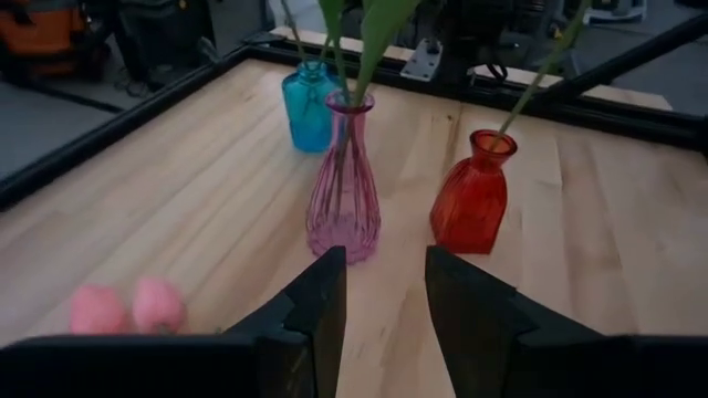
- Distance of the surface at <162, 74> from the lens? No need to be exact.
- 2.18 meters.
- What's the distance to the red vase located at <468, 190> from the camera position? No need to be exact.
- Around 0.30 meters.
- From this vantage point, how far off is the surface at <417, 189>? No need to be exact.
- Somewhere near 0.40 meters.
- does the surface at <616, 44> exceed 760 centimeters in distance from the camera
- Nope.
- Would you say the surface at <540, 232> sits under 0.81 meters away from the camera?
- Yep.
